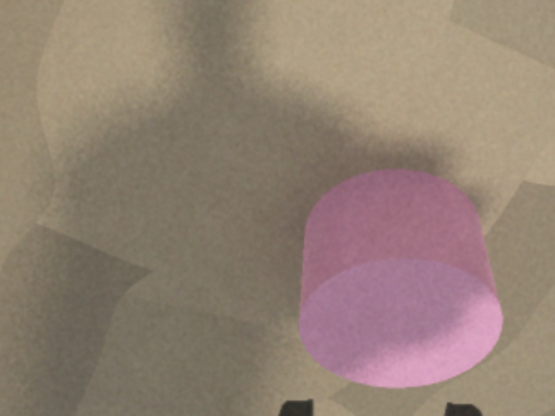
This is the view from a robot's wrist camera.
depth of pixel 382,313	165 millimeters.
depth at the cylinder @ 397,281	157 millimeters.
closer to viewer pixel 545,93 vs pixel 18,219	Pixel 545,93.
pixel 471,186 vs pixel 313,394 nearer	Pixel 471,186.
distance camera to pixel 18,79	167 millimeters.
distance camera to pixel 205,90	165 millimeters.
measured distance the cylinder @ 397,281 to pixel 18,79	105 millimeters.
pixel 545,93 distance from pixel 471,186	33 millimeters.
